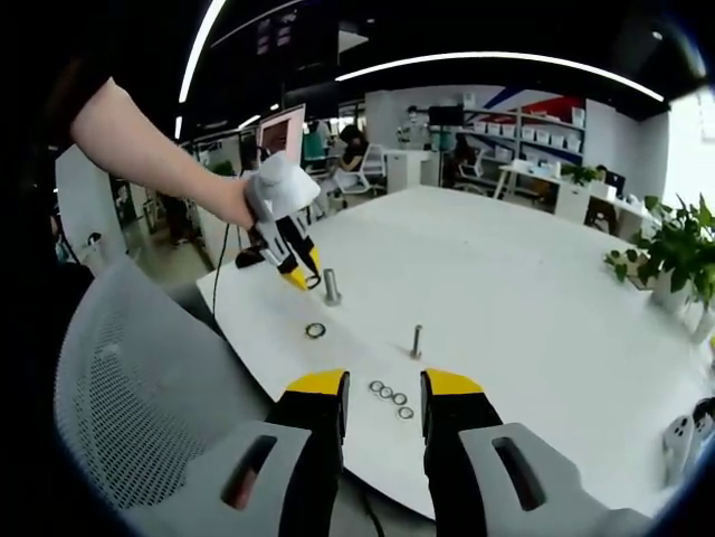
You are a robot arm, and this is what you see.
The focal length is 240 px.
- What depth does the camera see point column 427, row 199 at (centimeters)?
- The camera sees point column 427, row 199 at a depth of 100.1 cm.
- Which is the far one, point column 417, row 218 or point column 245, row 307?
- Depth comparison of point column 417, row 218 and point column 245, row 307: the farther is point column 417, row 218.
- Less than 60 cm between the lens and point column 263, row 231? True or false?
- True.
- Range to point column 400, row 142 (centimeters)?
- Seen from the camera, point column 400, row 142 lies at a depth of 509.9 cm.
